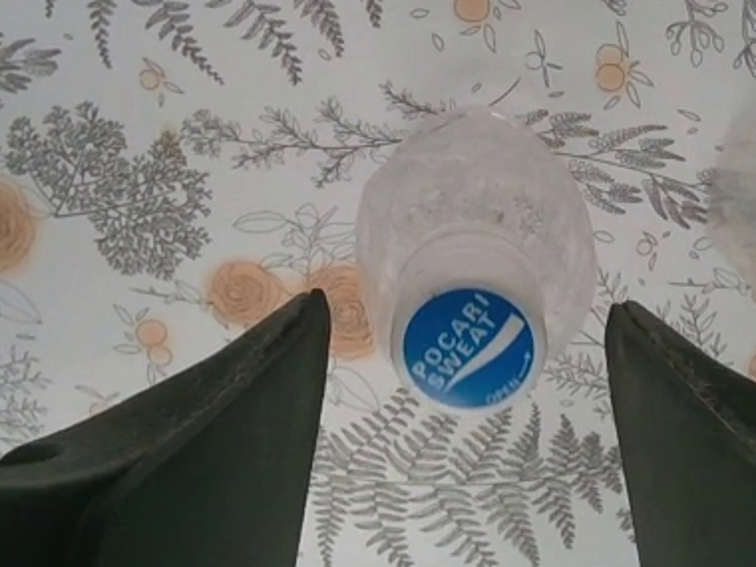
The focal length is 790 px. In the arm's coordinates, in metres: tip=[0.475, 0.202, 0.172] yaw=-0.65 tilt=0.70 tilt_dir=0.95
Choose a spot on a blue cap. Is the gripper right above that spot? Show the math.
Blue cap: at (466, 345)
Going straight down, the gripper lands at: (466, 312)
Error right in the picture ≈ 0.001 m
Error up in the picture ≈ -0.004 m
Picture right, in the arm's axes = (cos(yaw), sin(yaw)) = (cos(-0.65), sin(-0.65)) = (0.796, -0.605)
Picture up, in the arm's axes = (-sin(yaw), cos(yaw)) = (0.605, 0.796)
Move = error right · picture right + error up · picture up = 0.001 · (0.796, -0.605) + (-0.004) · (0.605, 0.796) = (-0.002, -0.004) m
Goal = tip + move = (0.475, 0.202) + (-0.002, -0.004) = (0.473, 0.198) m
Length of the move = √((-0.002)² + (-0.004)²) = 0.004 m
Lined up (within 0.02 m)? 0.004 < 0.02, so yes
